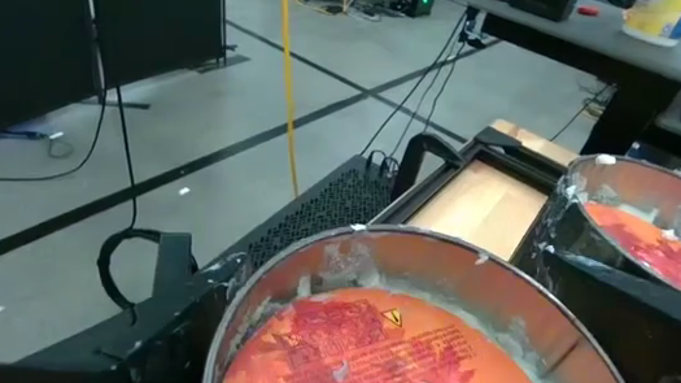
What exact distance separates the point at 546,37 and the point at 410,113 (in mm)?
1736

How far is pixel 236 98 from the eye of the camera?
2342 mm

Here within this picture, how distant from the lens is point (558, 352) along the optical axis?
95 millimetres

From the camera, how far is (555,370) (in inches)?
3.75

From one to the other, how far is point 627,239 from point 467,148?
0.481m

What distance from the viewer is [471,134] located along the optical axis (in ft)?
8.023

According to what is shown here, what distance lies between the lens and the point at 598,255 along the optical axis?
0.368ft

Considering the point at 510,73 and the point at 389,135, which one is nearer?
the point at 389,135

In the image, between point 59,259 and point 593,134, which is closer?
point 593,134

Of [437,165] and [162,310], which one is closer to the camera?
[162,310]

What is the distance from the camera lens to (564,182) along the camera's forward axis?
0.422ft

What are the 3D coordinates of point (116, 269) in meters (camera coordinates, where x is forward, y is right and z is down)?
(1.300, -0.687, 0.238)

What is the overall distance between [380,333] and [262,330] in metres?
0.028

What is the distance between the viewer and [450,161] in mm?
552

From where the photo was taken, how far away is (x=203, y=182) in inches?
68.04

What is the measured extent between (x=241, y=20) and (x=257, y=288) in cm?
360.5

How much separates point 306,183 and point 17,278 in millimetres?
1043

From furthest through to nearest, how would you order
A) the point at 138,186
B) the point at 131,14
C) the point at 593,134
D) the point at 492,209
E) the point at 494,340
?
the point at 131,14, the point at 138,186, the point at 593,134, the point at 492,209, the point at 494,340

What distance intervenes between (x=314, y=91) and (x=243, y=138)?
2.393 ft

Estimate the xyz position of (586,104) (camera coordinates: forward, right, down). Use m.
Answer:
(2.977, 1.791, -0.632)

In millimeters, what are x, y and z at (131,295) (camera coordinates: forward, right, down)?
(1240, -610, 304)

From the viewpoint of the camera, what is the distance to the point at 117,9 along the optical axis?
1930 millimetres

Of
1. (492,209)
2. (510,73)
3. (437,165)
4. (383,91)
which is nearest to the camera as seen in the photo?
(492,209)
